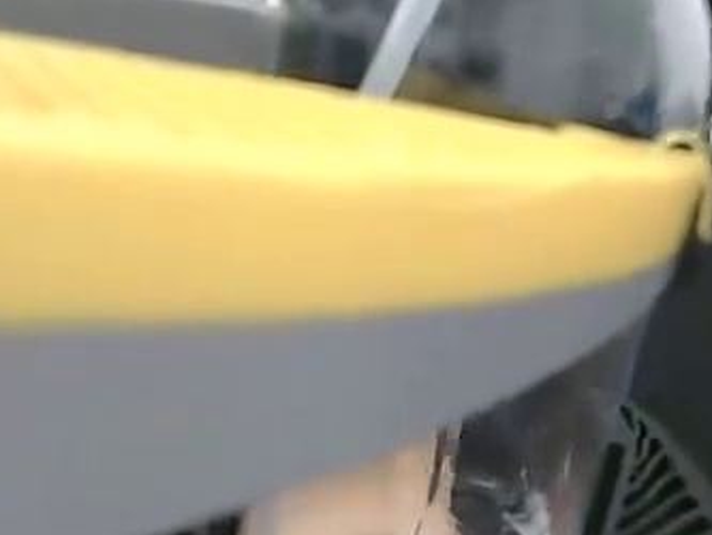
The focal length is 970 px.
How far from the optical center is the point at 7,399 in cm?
5.4

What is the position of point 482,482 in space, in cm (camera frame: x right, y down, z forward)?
(1.3, 2.2, 10.0)

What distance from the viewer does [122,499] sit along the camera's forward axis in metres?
0.06

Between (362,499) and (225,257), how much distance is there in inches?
2.02

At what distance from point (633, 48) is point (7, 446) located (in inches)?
2.53

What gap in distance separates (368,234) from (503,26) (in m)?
0.04

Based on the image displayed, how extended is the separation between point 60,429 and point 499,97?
0.05m

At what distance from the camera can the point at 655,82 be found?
0.09 m

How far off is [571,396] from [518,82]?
0.03m

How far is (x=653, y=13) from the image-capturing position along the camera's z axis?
0.297ft

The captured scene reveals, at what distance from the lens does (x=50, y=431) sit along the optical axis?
56 mm

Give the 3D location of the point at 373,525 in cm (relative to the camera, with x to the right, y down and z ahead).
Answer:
(0.2, 2.7, 10.1)

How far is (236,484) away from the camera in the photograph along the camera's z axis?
6.2 cm

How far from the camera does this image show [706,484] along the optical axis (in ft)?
0.32

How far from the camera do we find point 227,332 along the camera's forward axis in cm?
5.8

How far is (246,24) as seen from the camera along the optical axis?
0.12 meters

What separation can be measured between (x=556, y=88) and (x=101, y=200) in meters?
0.05

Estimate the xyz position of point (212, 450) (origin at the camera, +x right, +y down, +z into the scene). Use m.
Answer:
(-0.009, 0.011, 0.061)
